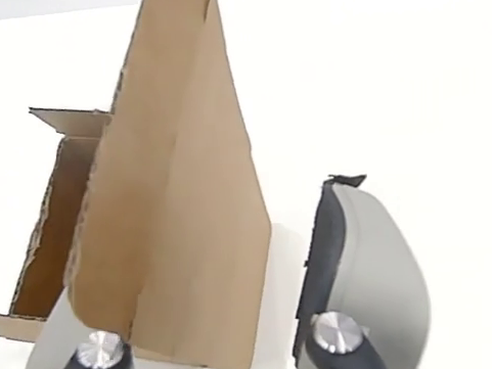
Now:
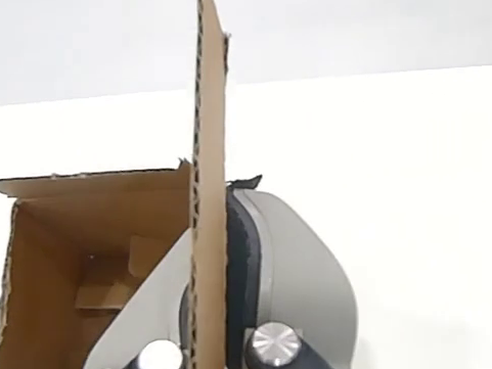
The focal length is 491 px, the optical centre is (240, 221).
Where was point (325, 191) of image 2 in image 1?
[260, 116]
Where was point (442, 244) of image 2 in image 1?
[385, 167]
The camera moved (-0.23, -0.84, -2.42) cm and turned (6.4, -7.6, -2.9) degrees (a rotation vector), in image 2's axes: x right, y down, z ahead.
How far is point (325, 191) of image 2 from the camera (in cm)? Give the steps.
In image 1: (260, 116)
Lens distortion: small
Corrected for the turn = (260, 116) rotated by (-6.4, 7.6, 2.9) degrees = (329, 174)
Shift in y = 174 − 191 = -17 px
Pixels from centre = 174 − 221 = -47 px
Depth = (focal length × move down − pixels from centre × move ahead) ÷ shift = (491 × (-0.84) − (-47) × (-2.42)) ÷ (-17) = (-412.44 − 113.74) ÷ (-17) = -526.18 ÷ (-17) = 31.0 cm
